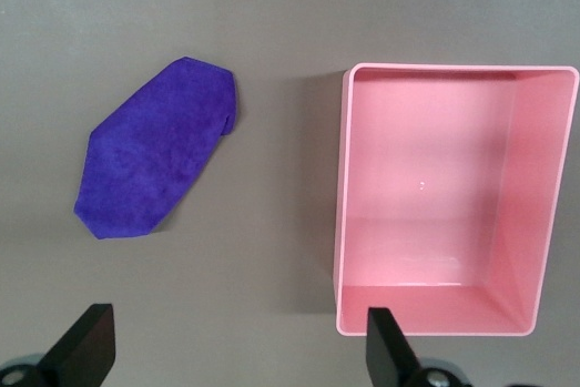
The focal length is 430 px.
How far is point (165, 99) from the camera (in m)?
0.543
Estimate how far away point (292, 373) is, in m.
0.647
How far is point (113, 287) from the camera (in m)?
0.613
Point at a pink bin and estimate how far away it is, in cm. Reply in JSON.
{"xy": [454, 149], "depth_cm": 56.1}
